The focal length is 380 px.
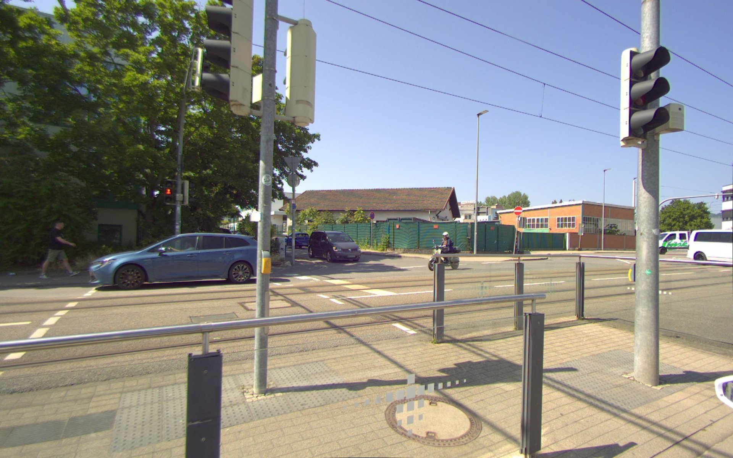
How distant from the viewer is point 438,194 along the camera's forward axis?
1800 inches

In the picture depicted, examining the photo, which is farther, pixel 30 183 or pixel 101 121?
pixel 101 121

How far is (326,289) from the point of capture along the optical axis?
8.61 metres

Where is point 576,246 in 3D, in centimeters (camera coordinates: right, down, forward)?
(2309, 155, 4183)

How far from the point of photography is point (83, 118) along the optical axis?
12353 mm

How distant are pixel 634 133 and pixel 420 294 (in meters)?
5.15

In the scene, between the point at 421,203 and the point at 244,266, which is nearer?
the point at 244,266

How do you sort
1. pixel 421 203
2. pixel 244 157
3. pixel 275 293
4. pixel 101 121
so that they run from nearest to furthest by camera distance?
pixel 275 293 → pixel 101 121 → pixel 244 157 → pixel 421 203

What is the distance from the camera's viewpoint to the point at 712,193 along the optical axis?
42613 mm

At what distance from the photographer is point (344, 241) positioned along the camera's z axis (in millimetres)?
20178

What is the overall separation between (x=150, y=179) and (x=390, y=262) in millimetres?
11092

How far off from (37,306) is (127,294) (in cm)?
151

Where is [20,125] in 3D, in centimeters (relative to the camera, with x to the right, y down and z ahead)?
(-1366, -400, 1470)

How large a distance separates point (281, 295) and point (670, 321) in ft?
22.4

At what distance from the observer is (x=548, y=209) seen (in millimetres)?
49691

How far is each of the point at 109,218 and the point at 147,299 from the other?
554 inches

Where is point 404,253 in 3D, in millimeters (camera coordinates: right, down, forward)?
(2239, 1367, 23969)

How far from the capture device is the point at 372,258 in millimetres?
20958

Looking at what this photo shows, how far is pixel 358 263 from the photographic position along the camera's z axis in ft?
59.9

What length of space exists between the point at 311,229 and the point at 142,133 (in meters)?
24.9

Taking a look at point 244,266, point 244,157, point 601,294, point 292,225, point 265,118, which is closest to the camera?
point 265,118

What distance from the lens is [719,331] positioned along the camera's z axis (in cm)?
564

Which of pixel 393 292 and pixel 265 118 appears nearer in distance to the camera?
pixel 265 118
